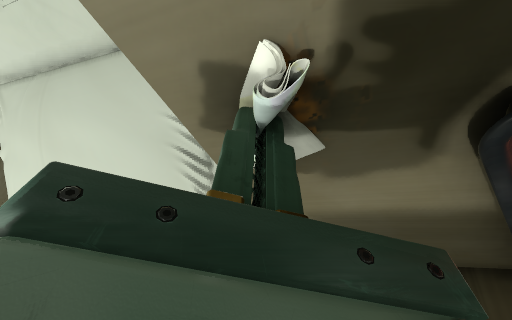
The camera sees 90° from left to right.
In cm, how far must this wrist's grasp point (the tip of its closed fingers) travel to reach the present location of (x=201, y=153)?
35.9

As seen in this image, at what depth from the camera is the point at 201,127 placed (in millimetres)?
168

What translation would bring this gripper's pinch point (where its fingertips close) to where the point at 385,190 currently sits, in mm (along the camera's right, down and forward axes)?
(102, 45, 53)

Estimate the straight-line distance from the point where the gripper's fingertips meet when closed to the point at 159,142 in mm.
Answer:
390

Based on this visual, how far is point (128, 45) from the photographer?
0.404 ft

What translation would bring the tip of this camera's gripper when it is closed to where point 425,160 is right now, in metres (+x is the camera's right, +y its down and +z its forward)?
(0.110, 0.021, 0.016)

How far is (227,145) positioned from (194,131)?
2.79 inches

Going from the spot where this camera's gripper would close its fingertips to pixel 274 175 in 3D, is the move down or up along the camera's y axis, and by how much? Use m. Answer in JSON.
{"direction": "down", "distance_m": 0.027}

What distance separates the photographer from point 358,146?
16.4 cm

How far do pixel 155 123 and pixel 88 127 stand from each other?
150mm

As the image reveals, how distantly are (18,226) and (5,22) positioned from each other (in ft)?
2.47

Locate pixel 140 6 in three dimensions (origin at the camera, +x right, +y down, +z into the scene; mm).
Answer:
(-48, -64, 107)

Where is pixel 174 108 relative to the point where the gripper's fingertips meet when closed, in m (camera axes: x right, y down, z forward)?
(-0.050, -0.011, 0.004)

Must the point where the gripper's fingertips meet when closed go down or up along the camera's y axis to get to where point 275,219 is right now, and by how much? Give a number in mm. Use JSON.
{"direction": "down", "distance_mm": 36}

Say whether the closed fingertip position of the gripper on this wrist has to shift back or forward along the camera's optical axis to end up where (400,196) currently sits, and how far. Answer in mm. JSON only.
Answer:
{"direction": "forward", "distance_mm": 58}

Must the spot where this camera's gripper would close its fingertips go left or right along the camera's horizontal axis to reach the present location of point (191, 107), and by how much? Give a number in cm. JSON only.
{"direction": "left", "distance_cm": 3.9}

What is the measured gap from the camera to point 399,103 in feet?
0.43

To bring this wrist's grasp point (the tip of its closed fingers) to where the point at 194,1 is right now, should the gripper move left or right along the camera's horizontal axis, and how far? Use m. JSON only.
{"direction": "left", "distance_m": 0.025}

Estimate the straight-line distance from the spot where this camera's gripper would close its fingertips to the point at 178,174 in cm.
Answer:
37.9

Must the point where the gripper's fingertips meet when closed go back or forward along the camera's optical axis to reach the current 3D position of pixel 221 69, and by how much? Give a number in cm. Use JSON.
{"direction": "back", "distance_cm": 2.3}
